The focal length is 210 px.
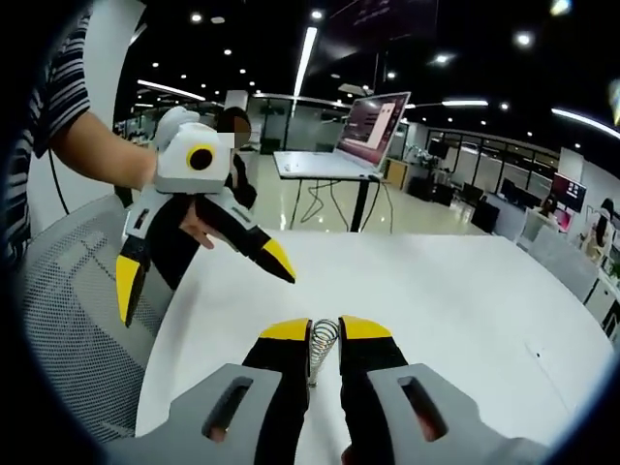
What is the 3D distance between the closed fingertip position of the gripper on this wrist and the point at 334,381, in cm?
11.4

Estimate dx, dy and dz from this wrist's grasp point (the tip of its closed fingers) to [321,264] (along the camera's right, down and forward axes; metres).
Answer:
(0.003, 0.005, 0.255)

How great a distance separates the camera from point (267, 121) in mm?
5251

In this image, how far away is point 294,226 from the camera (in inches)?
96.15

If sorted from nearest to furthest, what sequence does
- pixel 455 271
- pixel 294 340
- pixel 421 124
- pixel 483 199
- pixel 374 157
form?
pixel 294 340, pixel 455 271, pixel 374 157, pixel 483 199, pixel 421 124

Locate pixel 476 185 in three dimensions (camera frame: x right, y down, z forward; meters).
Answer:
(4.207, -1.161, 4.155)

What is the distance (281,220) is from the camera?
2549 millimetres

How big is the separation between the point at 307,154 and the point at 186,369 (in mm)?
699

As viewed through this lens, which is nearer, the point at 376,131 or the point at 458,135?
the point at 376,131

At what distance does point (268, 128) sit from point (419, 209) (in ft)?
15.009

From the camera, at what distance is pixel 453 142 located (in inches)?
180.90

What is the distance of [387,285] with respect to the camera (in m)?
0.345

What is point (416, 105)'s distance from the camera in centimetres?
460.9

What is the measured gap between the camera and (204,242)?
0.827 feet

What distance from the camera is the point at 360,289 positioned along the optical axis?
330mm

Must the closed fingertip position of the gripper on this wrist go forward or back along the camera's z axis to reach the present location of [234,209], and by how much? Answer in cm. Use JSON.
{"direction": "forward", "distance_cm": 8.3}

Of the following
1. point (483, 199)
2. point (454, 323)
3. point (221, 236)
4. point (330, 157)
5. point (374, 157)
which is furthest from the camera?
point (483, 199)

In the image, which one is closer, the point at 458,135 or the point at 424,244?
the point at 424,244

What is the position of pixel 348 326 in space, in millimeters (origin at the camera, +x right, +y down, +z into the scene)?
(16, 50, 96)

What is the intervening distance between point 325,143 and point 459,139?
397.2cm

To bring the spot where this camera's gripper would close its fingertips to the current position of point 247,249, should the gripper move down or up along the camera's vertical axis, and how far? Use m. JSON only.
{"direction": "up", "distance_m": 0.041}

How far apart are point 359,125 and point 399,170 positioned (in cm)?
488.0

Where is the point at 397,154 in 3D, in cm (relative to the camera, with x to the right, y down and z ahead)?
(224.3, -209.2, 516.5)

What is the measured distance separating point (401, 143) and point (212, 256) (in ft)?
19.558

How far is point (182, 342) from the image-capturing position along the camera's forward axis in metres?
0.180

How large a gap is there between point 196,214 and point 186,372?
18.5cm

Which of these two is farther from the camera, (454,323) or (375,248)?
(375,248)
